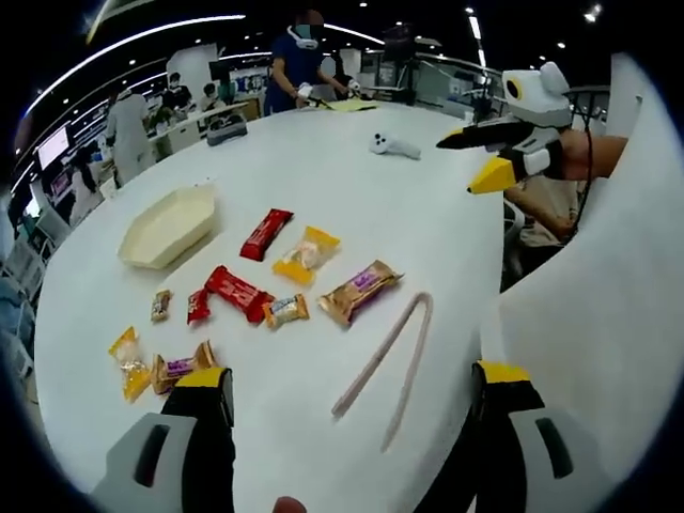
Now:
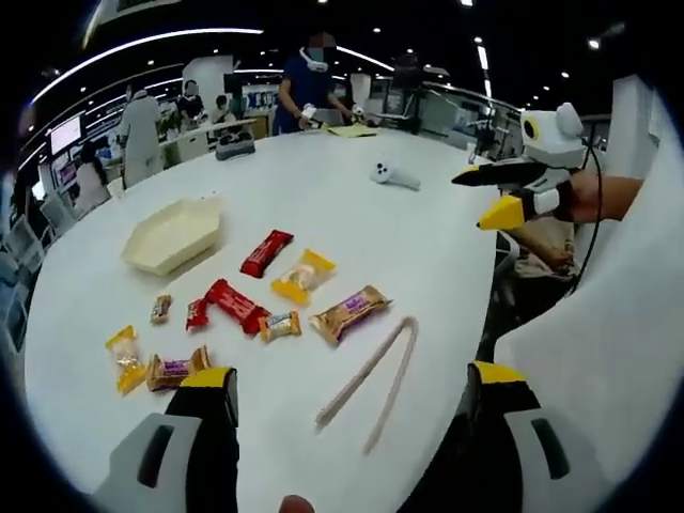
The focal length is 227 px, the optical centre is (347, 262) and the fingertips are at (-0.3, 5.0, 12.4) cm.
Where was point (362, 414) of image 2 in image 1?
[379, 401]
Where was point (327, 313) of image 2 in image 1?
[335, 293]
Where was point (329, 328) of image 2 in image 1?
[339, 309]
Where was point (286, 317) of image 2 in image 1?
[292, 301]
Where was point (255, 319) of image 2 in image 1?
[259, 305]
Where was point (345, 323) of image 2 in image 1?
[355, 302]
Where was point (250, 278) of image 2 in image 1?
[251, 262]
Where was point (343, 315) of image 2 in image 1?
[353, 294]
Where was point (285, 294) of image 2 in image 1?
[289, 275]
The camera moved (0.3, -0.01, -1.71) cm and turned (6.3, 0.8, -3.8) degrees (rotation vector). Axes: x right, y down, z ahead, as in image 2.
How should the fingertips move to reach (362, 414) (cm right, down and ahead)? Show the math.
In image 1: (379, 401)
Lens distortion: too large to triangulate
Depth ≈ 16.0 cm
Right of the camera ≈ 1.2 cm
Down from the camera ≈ 12.8 cm
From the fingertips = (right, down, depth) − fingertips = (1.2, 12.8, 16.0) − (-0.3, 5.0, 12.4) = (1.5, 7.8, 3.6) cm
Would the fingertips close on that exact spot? no
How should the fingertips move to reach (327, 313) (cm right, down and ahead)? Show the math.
In image 1: (335, 293)
Lens distortion: small
Without the rotation = (335, 293) rotated by (-6.3, -0.8, 3.8) degrees = (329, 318)
Disparity in y = 318 − 313 = 5 px, too small to triangulate
Depth ≈ 22.7 cm
Right of the camera = (x − centre x) × depth / focal length = (327 − 347) × 22.7 / 227 = -2.0 cm
Down from the camera = (y − centre y) × depth / focal length = (313 − 262) × 22.7 / 227 = 5.1 cm
From the fingertips = (right, down, depth) − fingertips = (-2.0, 5.1, 22.7) − (-0.3, 5.0, 12.4) = (-1.7, 0.1, 10.3) cm
Would the fingertips close on that exact spot? no
